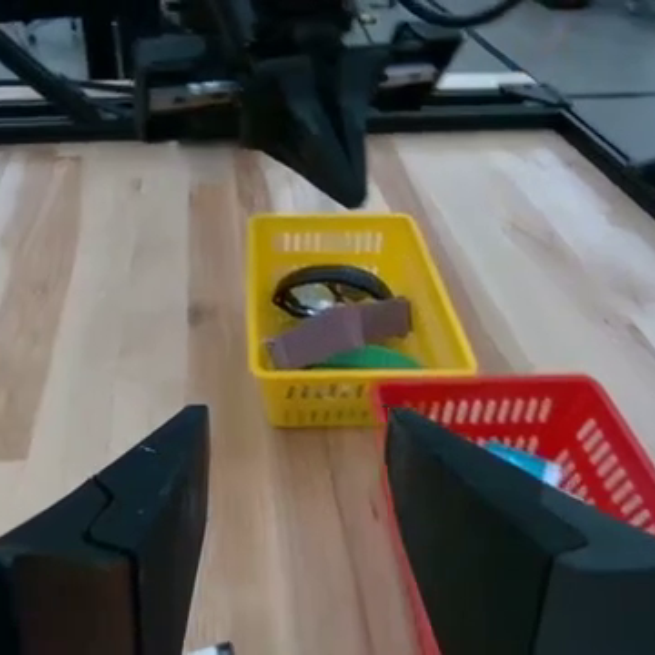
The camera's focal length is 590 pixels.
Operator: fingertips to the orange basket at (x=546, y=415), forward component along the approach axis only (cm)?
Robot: 16.4
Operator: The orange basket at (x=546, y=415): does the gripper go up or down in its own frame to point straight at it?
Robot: down
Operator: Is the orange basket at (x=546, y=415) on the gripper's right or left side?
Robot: right
